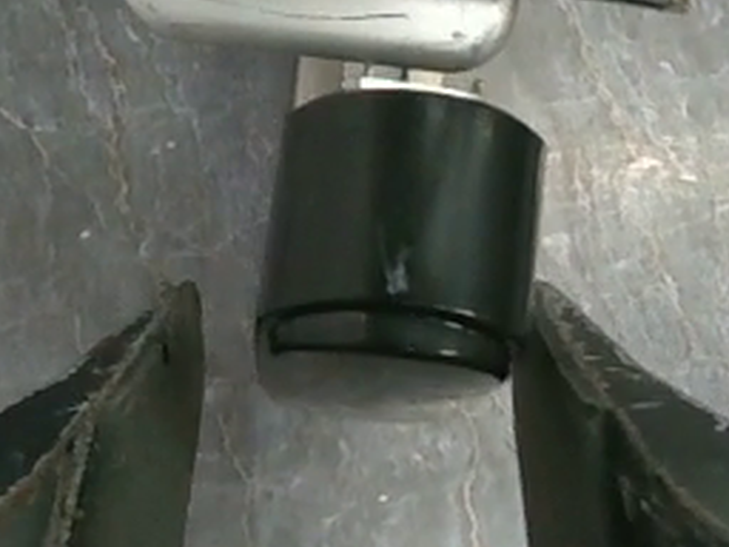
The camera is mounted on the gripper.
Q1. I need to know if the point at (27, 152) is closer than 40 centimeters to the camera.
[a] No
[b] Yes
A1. b

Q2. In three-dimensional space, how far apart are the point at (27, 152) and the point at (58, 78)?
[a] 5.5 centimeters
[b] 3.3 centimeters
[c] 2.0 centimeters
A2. c

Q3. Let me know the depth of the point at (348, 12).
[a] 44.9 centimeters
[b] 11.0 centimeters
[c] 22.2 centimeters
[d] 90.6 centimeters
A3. b

